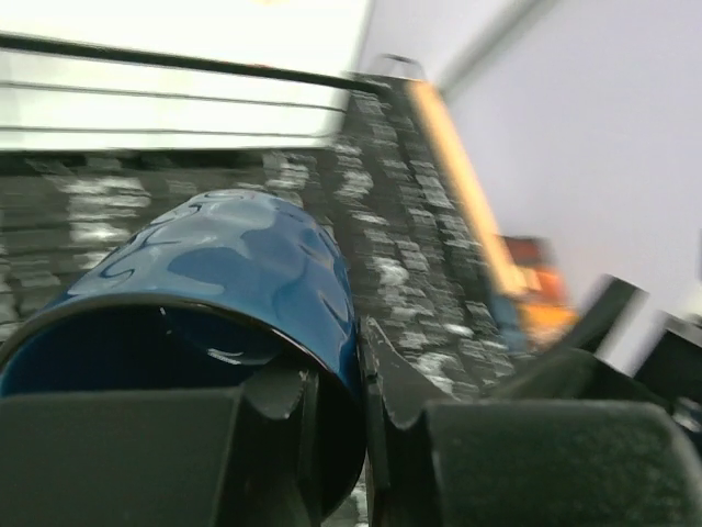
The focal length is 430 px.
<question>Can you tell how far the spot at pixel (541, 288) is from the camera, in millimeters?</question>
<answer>722mm</answer>
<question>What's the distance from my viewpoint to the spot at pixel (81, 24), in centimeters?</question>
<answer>35.1cm</answer>
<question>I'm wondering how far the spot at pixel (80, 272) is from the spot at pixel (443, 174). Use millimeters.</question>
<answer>572mm</answer>
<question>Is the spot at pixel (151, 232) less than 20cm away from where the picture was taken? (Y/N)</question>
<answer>Y</answer>
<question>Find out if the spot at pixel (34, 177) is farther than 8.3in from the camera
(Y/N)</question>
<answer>Y</answer>
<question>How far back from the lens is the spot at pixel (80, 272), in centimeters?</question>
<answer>40.4cm</answer>
